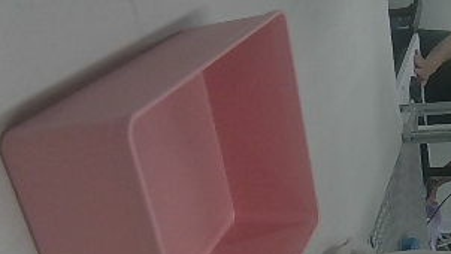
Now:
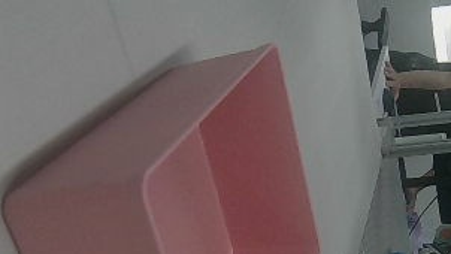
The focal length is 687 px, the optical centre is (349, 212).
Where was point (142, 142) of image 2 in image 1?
[136, 91]
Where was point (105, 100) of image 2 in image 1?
[110, 53]
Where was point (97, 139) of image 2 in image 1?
[97, 87]
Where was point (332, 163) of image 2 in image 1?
[347, 142]
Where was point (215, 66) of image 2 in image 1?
[222, 28]
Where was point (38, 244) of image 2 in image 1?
[31, 180]
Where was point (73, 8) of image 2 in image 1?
out of view
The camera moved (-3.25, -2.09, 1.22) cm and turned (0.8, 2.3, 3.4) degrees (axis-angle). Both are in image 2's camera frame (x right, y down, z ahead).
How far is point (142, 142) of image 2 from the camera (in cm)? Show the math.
Match in image 1: (136, 91)
Lens distortion: small
Without the rotation = (136, 91) rotated by (-0.8, -2.3, -3.4) degrees = (99, 113)
Shift in x = 99 - 142 = -43 px
Pixels from centre = 99 - 349 = -250 px
Depth = (focal length · move right - pixels from centre · move ahead) / shift = (687 · (-3.25) - (-250) · 1.22) / (-43) = (-2232.75 - (-305)) / (-43) = -1927.75 / (-43) = 44.8 cm
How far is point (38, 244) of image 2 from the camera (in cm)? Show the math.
Match in image 1: (31, 180)
Lens distortion: small
Without the rotation = (31, 180) rotated by (-0.8, -2.3, -3.4) degrees = (-4, 209)
Shift in x = -4 - 38 = -42 px
Pixels from centre = -4 - 349 = -353 px
Depth = (focal length · move right - pixels from centre · move ahead) / shift = (687 · (-3.25) - (-353) · 1.22) / (-42) = (-2232.75 - (-430.66)) / (-42) = -1802.09 / (-42) = 42.9 cm
